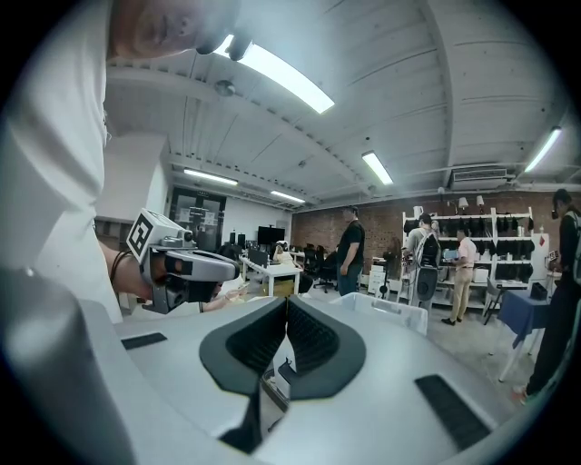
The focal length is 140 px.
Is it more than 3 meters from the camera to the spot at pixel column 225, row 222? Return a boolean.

True

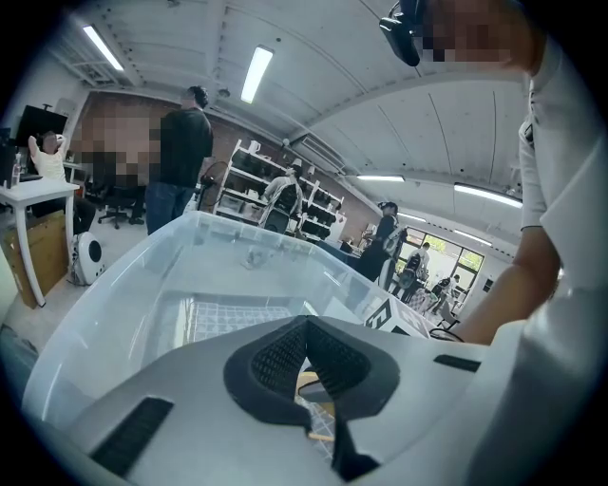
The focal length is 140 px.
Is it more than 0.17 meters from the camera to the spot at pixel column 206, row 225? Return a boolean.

True

